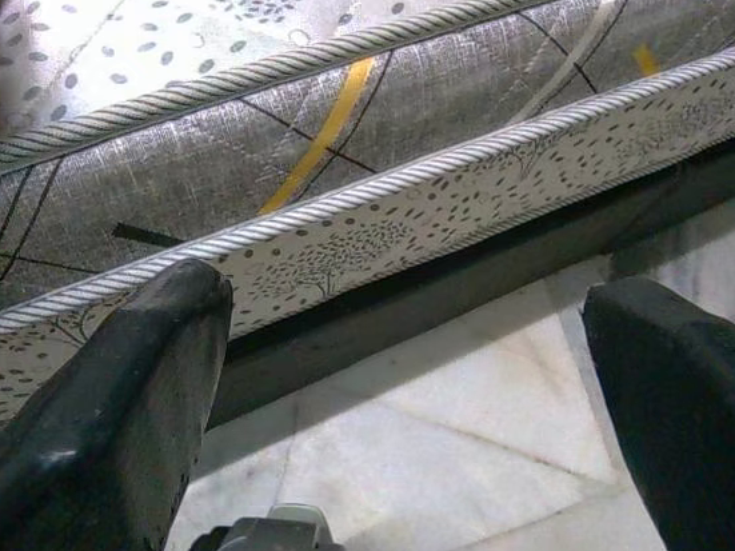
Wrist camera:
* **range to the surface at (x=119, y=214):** 226 mm
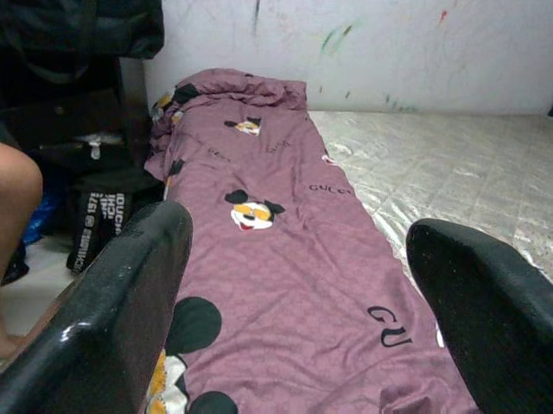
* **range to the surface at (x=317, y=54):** 1356 mm
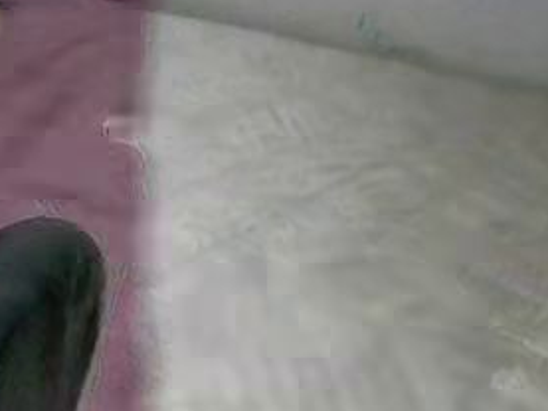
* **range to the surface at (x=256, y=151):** 1026 mm
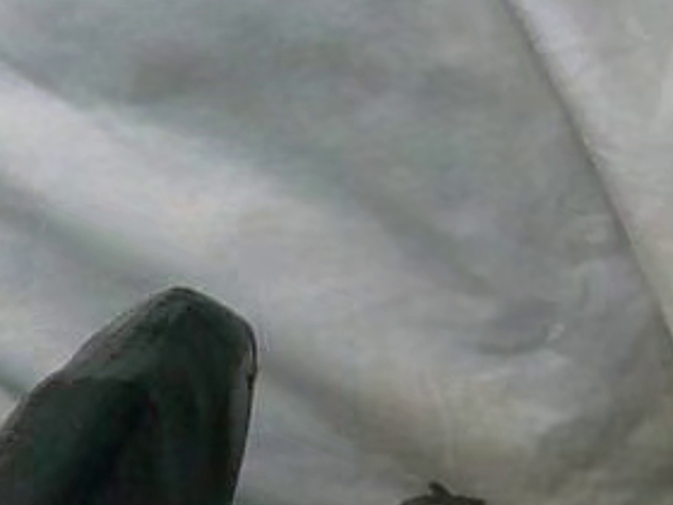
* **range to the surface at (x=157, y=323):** 89 mm
